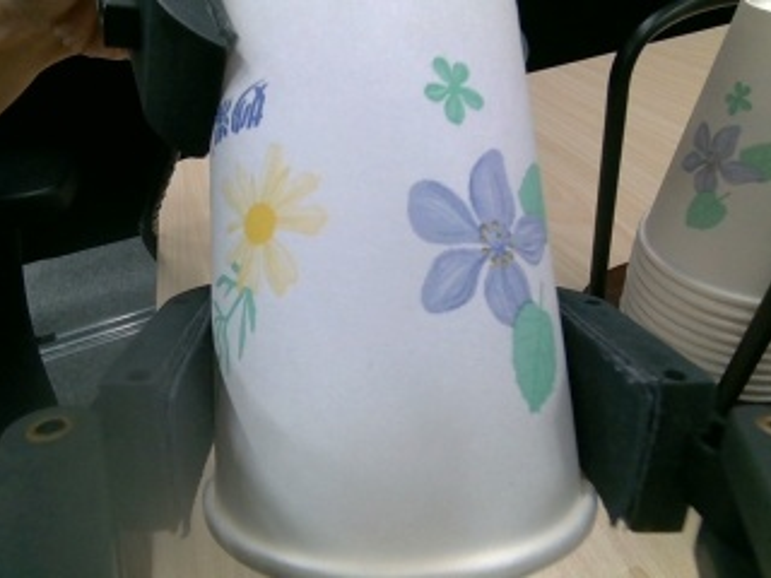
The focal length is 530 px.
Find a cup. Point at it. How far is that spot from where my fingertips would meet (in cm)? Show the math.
Where the fingertips would meet: at (377, 318), depth ~ 11.2 cm
Cup: at (381, 290), depth ~ 5.7 cm
Ahead = object depth - fingertip depth = 5.7 - 11.2 = -5.5 cm
Right of the fingertips ~ -0.4 cm
Down from the fingertips ~ -0.6 cm
Straight-line distance = sqrt(ahead**2 + right**2 + down**2) = sqrt((-5.5)**2 + (-0.4)**2 + (-0.6)**2) = 5.5 cm
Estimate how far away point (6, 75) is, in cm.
25.8
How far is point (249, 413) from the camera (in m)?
0.063
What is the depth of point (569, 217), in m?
0.307
